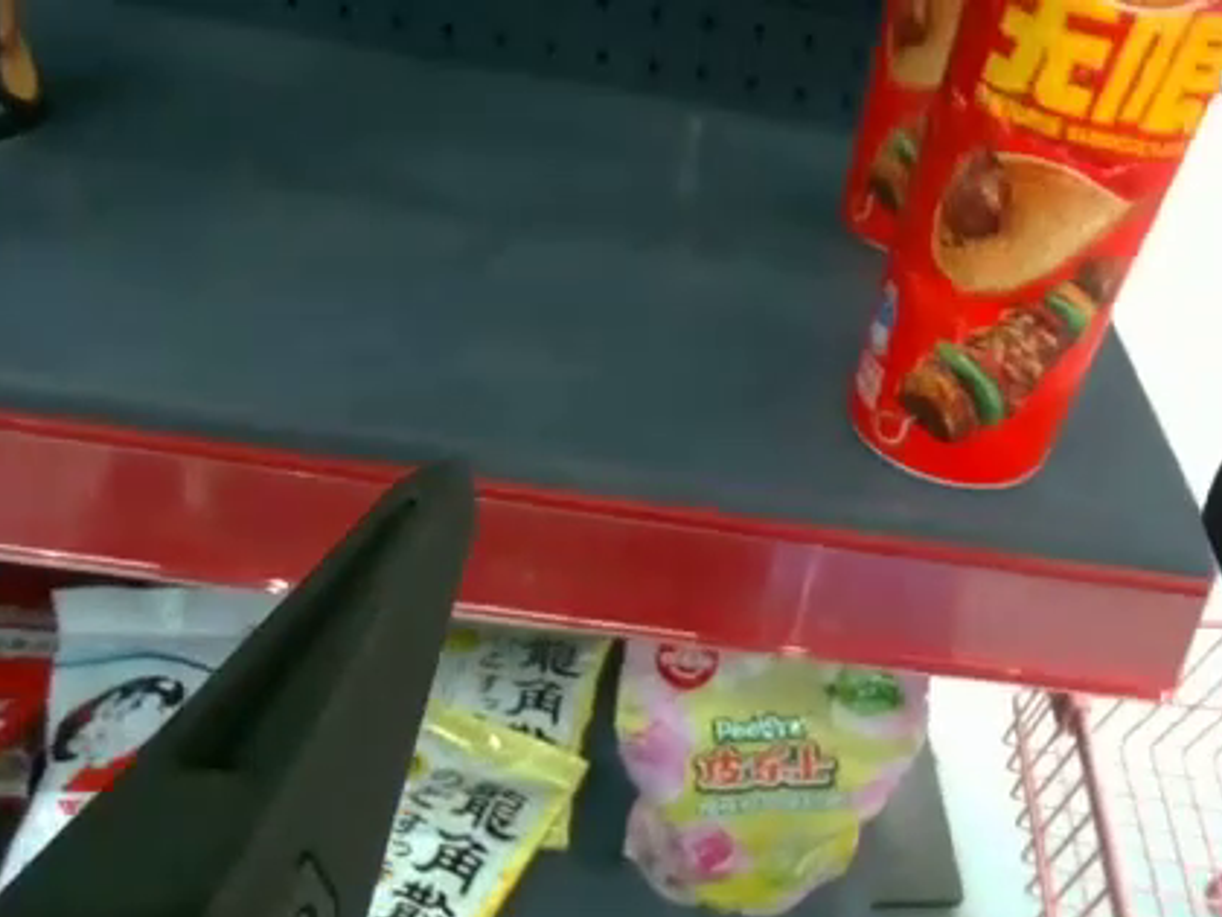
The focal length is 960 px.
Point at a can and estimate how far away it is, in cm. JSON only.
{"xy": [1086, 77], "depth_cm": 20.5}
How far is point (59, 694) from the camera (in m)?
0.576
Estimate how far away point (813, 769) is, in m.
0.527
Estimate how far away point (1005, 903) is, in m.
1.204
